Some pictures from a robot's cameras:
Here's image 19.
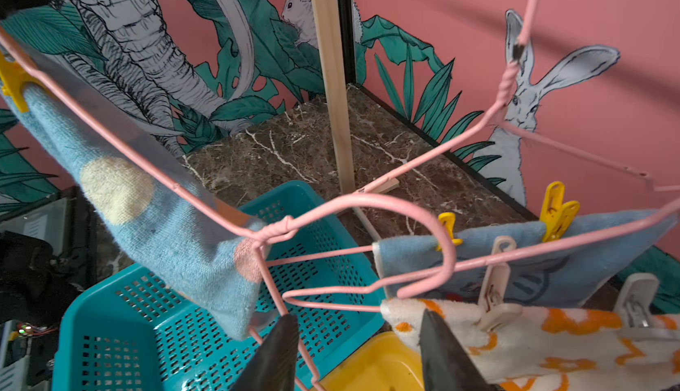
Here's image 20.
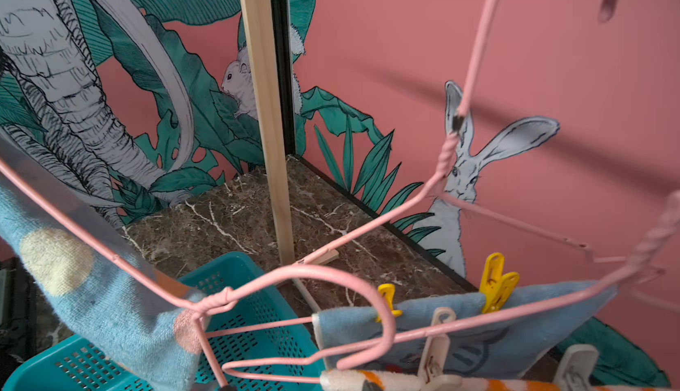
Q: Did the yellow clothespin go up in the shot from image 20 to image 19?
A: Yes.
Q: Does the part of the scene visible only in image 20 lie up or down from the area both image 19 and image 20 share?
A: Up.
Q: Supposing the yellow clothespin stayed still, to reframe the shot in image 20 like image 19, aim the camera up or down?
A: Down.
